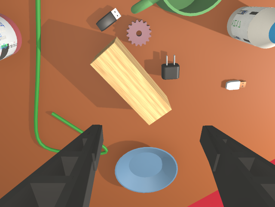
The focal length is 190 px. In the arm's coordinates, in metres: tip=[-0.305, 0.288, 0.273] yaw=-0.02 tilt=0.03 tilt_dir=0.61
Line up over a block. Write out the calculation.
Block: at (131, 81)
Where the gripper would land: (138, 48)
Gap right in the image ≈ -0.012 m
Gap up in the image ≈ -0.038 m
Image right, in the arm's axes = (cos(yaw), sin(yaw)) = (cos(-0.02), sin(-0.02)) = (1.000, -0.020)
Image up, in the arm's axes = (-sin(yaw), cos(yaw)) = (0.020, 1.000)
Move = gap right × image right + gap up × image up = -0.012 × (1.000, -0.020) + (-0.038) × (0.020, 1.000) = (-0.013, -0.038) m
Target = tip + move = (-0.305, 0.288) + (-0.013, -0.038) = (-0.318, 0.250) m
Length of the move = √((-0.013)² + (-0.038)²) = 0.040 m
Lined up to begin with (within 0.02 m)? 0.040 ≥ 0.02, so no
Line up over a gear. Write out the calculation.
Gear: at (138, 28)
Where the gripper would land: (138, 48)
Gap right in the image ≈ 0.000 m
Gap up in the image ≈ 0.035 m
Image right, in the arm's axes = (cos(yaw), sin(yaw)) = (cos(-0.02), sin(-0.02)) = (1.000, -0.020)
Image up, in the arm's axes = (-sin(yaw), cos(yaw)) = (0.020, 1.000)
Move = gap right × image right + gap up × image up = 0.000 × (1.000, -0.020) + 0.035 × (0.020, 1.000) = (0.001, 0.035) m
Target = tip + move = (-0.305, 0.288) + (0.001, 0.035) = (-0.304, 0.323) m
Length of the move = √(0.001² + 0.035²) = 0.035 m
Lined up to begin with (within 0.02 m)? 0.035 ≥ 0.02, so no
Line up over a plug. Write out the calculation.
Plug: at (170, 70)
Where the gripper would land: (138, 48)
Gap right in the image ≈ 0.054 m
Gap up in the image ≈ -0.031 m
Image right, in the arm's axes = (cos(yaw), sin(yaw)) = (cos(-0.02), sin(-0.02)) = (1.000, -0.020)
Image up, in the arm's axes = (-sin(yaw), cos(yaw)) = (0.020, 1.000)
Move = gap right × image right + gap up × image up = 0.054 × (1.000, -0.020) + (-0.031) × (0.020, 1.000) = (0.053, -0.032) m
Target = tip + move = (-0.305, 0.288) + (0.053, -0.032) = (-0.252, 0.256) m
Length of the move = √(0.053² + (-0.032)²) = 0.062 m
Lined up to begin with (within 0.02 m)? 0.062 ≥ 0.02, so no
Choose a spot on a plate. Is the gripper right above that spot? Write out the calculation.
Plate: at (146, 169)
Where the gripper would land: (138, 48)
Gap right in the image ≈ 0.023 m
Gap up in the image ≈ -0.279 m
Image right, in the arm's axes = (cos(yaw), sin(yaw)) = (cos(-0.02), sin(-0.02)) = (1.000, -0.020)
Image up, in the arm's axes = (-sin(yaw), cos(yaw)) = (0.020, 1.000)
Move = gap right × image right + gap up × image up = 0.023 × (1.000, -0.020) + (-0.279) × (0.020, 1.000) = (0.017, -0.279) m
Target = tip + move = (-0.305, 0.288) + (0.017, -0.279) = (-0.288, 0.009) m
Length of the move = √(0.017² + (-0.279)²) = 0.280 m
Lined up (within 0.02 m)? 0.280 ≥ 0.02, so no
